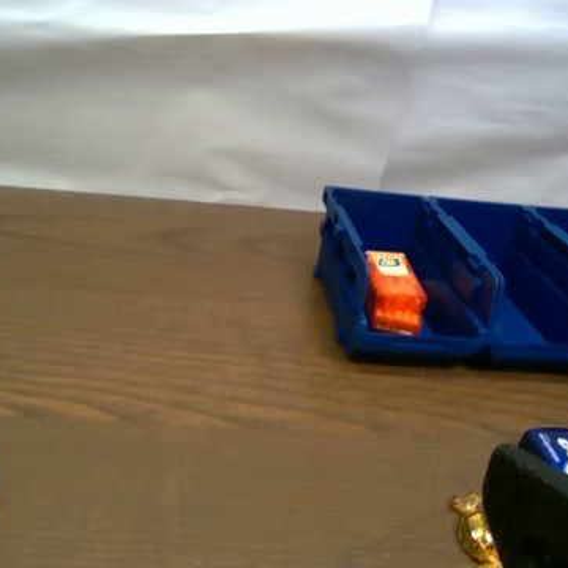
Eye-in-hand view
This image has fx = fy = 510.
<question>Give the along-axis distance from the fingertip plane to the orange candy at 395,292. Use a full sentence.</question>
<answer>Along the tool axis, the orange candy at 395,292 sits beyond the tool tip by 29.6 cm.</answer>
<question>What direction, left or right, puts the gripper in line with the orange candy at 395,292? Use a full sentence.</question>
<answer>Measured against the claw, the orange candy at 395,292 lies right.</answer>
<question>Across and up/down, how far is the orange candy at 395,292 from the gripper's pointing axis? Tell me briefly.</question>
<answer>It's 11.3 cm right and 11.1 cm down.</answer>
